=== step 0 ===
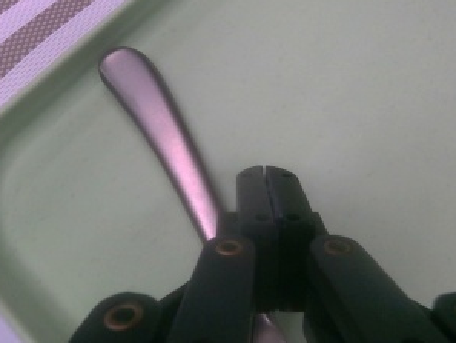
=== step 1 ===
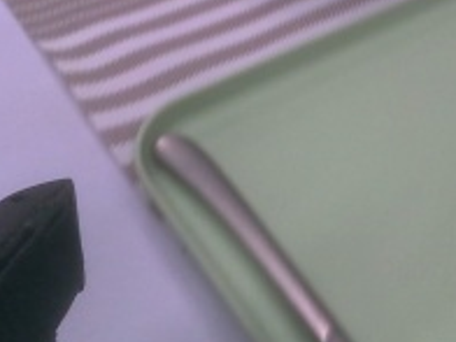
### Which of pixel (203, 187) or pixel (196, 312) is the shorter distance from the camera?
pixel (196, 312)

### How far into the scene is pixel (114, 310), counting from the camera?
17.8 cm

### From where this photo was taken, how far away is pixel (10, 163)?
21.8 cm

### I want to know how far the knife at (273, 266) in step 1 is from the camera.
18.4 cm

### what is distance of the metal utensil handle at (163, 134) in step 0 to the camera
11.7 cm

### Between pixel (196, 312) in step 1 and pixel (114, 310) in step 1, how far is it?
2.8 cm

